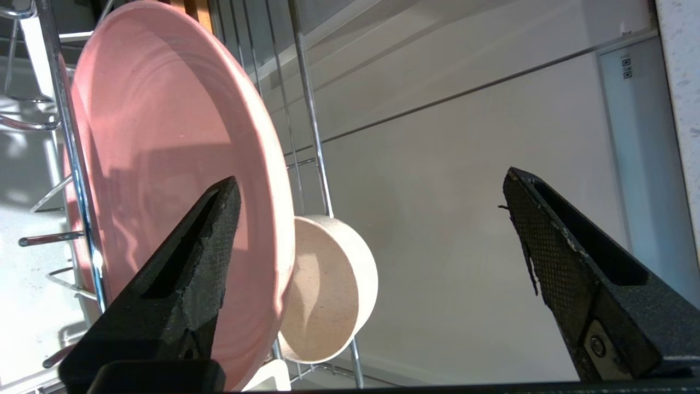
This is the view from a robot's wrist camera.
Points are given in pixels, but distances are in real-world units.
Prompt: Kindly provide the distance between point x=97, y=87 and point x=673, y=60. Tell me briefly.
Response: They're about 0.363 m apart.

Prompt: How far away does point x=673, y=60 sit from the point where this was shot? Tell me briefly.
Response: About 0.225 m.

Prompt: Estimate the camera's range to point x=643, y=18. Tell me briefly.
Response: Maybe 0.240 m.

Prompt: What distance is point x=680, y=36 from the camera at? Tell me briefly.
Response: It's 0.222 m away.

